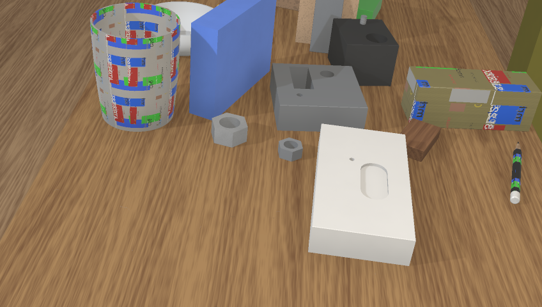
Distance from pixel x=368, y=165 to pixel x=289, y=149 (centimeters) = 9.4
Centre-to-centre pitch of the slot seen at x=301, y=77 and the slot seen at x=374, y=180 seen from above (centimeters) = 21.7
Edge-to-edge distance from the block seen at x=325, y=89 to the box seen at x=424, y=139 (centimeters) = 4.4
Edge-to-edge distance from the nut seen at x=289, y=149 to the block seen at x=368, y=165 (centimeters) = 1.7
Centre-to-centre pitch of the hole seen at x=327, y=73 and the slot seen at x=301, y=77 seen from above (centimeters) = 3.7
